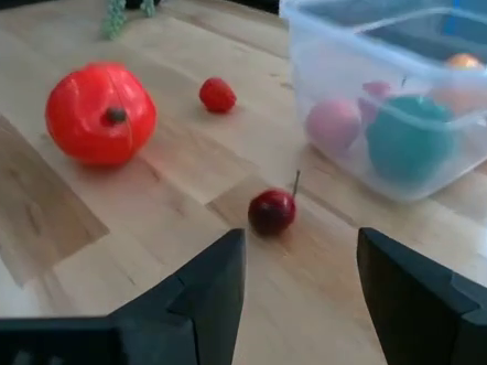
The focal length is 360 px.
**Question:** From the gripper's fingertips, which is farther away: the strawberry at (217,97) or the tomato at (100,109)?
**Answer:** The strawberry.

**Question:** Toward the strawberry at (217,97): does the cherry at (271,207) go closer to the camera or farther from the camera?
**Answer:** Farther.

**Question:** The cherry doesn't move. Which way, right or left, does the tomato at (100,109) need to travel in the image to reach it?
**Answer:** Right.

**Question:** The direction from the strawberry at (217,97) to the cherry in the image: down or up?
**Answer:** Down.

